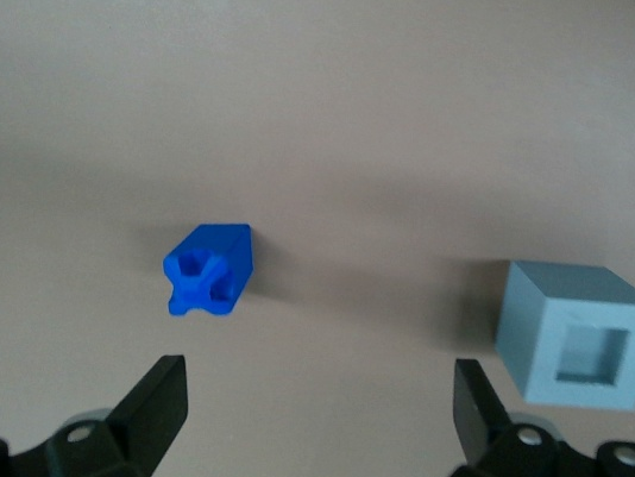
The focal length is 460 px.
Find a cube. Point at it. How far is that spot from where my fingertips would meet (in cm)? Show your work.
Where the fingertips would meet: pixel (328, 358), depth ≈ 15.5 cm
Cube: pixel (578, 331), depth ≈ 35.3 cm
Ahead = object depth − fingertip depth = 35.3 − 15.5 = 19.8 cm
Right of the fingertips ≈ 18.1 cm
Down from the fingertips ≈ 4.8 cm
Total distance = √(ahead² + right² + down²) = √(19.8² + 18.1² + 4.8²) = 27.3 cm
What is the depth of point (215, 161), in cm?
38.6
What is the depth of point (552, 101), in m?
0.381
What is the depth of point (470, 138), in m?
0.387
